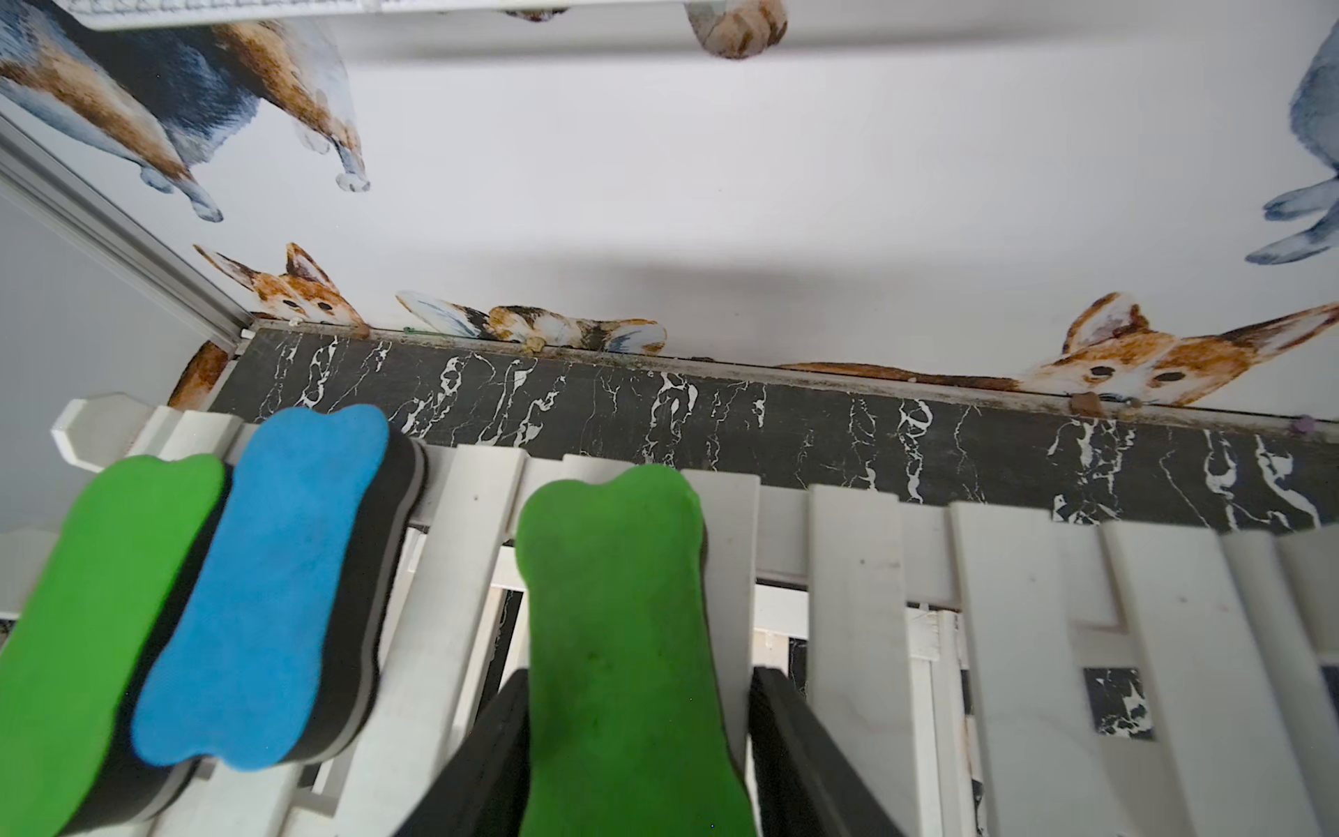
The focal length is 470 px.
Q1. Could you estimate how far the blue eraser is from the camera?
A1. About 0.090 meters.

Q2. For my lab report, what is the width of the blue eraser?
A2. About 0.041 meters.

